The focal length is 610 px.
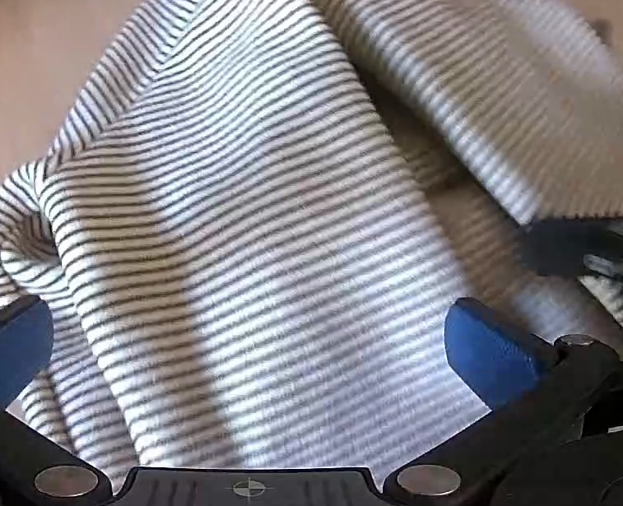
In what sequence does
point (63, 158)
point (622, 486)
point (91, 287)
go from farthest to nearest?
point (63, 158) > point (91, 287) > point (622, 486)

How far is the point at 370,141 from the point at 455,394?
2.98 inches

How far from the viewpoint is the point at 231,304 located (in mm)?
162

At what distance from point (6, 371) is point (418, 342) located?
10.5cm

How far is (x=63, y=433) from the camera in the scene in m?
0.171

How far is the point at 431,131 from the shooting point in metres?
0.204

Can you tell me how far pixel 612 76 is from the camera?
24.6 centimetres

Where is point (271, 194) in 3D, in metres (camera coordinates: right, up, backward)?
(-0.011, 0.016, -0.173)

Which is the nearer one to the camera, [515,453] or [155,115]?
[515,453]

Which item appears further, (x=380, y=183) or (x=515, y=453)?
(x=380, y=183)

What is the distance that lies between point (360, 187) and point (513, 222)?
64 millimetres

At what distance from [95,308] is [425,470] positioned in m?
0.110

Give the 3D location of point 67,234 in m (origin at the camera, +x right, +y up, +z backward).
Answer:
(-0.067, 0.004, -0.162)

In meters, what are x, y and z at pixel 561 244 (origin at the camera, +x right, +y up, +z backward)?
(0.073, 0.000, -0.171)

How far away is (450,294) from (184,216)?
78 millimetres

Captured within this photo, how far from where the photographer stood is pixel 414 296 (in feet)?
0.549

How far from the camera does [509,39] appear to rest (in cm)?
23.0

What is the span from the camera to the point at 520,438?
2.96 inches

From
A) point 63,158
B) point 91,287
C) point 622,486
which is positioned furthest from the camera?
point 63,158

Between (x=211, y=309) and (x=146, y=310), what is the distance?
0.017 m

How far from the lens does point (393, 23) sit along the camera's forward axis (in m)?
0.203

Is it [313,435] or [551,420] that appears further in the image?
[313,435]

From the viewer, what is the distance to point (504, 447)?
74 millimetres
